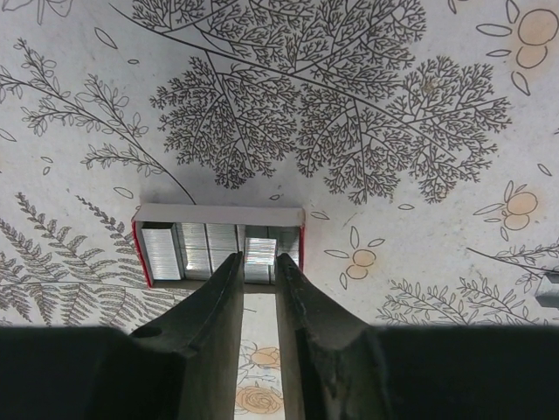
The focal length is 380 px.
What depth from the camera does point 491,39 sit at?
0.116 m

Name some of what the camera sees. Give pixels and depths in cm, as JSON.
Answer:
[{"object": "small red-sided box", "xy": [220, 213], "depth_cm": 14.6}]

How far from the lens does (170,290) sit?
18.1 centimetres

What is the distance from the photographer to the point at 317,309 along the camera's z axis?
88 millimetres

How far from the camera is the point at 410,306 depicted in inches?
6.78

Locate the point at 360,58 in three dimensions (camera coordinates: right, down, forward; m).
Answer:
(0.026, -0.048, 0.122)

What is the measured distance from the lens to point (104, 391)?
3.2 centimetres

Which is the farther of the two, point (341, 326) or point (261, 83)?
point (261, 83)

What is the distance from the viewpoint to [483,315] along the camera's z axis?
171 mm

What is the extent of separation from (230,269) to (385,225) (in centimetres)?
6.7

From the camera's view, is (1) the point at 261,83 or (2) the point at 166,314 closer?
(2) the point at 166,314

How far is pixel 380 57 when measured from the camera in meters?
0.121

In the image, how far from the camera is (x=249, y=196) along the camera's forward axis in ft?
0.495

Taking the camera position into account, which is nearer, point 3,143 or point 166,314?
point 166,314

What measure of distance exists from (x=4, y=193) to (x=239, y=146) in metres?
0.111

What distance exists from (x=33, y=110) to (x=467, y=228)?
174 mm

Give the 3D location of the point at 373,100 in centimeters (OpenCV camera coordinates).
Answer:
(3.1, -3.7, 12.8)

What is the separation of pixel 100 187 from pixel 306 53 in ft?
0.324
